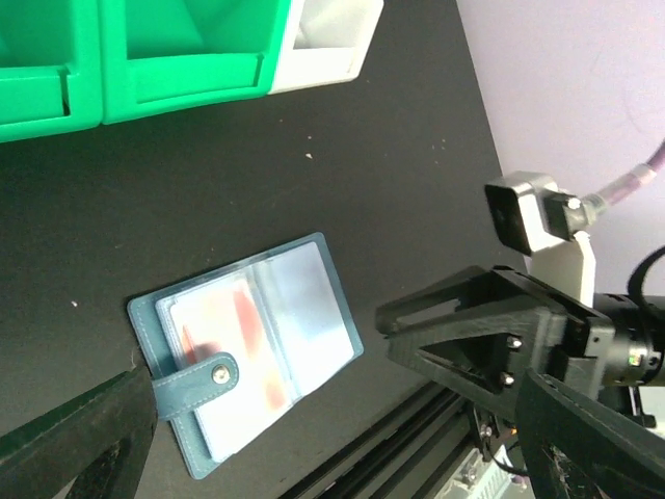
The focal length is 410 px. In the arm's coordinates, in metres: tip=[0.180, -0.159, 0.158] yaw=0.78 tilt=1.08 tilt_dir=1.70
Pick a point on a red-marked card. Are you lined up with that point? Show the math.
Red-marked card: at (215, 317)
Where the gripper would land if lowered vertically: (97, 390)
Gap right in the picture ≈ 0.052 m
Gap up in the picture ≈ 0.041 m
Picture right, in the arm's axes = (cos(yaw), sin(yaw)) = (cos(0.78), sin(0.78)) = (0.711, 0.703)
Picture up, in the arm's axes = (-sin(yaw), cos(yaw)) = (-0.703, 0.711)
Move = gap right * picture right + gap up * picture up = 0.052 * (0.711, 0.703) + 0.041 * (-0.703, 0.711) = (0.008, 0.066) m
Goal = tip + move = (0.180, -0.159) + (0.008, 0.066) = (0.188, -0.093) m
Length of the move = sqrt(0.008^2 + 0.066^2) = 0.066 m
Lined up (within 0.02 m)? 0.066 >= 0.02, so no
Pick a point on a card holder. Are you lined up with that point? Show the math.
Card holder: at (289, 281)
Where the gripper would land if lowered vertically: (97, 390)
Gap right in the picture ≈ 0.108 m
Gap up in the picture ≈ 0.074 m
Picture right, in the arm's axes = (cos(yaw), sin(yaw)) = (cos(0.78), sin(0.78)) = (0.711, 0.703)
Picture up, in the arm's axes = (-sin(yaw), cos(yaw)) = (-0.703, 0.711)
Move = gap right * picture right + gap up * picture up = 0.108 * (0.711, 0.703) + 0.074 * (-0.703, 0.711) = (0.025, 0.129) m
Goal = tip + move = (0.180, -0.159) + (0.025, 0.129) = (0.205, -0.030) m
Length of the move = sqrt(0.025^2 + 0.129^2) = 0.131 m
Lined up (within 0.02 m)? 0.131 >= 0.02, so no
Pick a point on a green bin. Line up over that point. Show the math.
Green bin: at (204, 57)
Where the gripper would land if lowered vertically: (97, 390)
Gap right in the picture ≈ 0.006 m
Gap up in the picture ≈ 0.171 m
Picture right, in the arm's axes = (cos(yaw), sin(yaw)) = (cos(0.78), sin(0.78)) = (0.711, 0.703)
Picture up, in the arm's axes = (-sin(yaw), cos(yaw)) = (-0.703, 0.711)
Move = gap right * picture right + gap up * picture up = 0.006 * (0.711, 0.703) + 0.171 * (-0.703, 0.711) = (-0.116, 0.126) m
Goal = tip + move = (0.180, -0.159) + (-0.116, 0.126) = (0.064, -0.033) m
Length of the move = sqrt((-0.116)^2 + 0.126^2) = 0.171 m
Lined up before moving (within 0.02 m)? 0.171 >= 0.02, so no
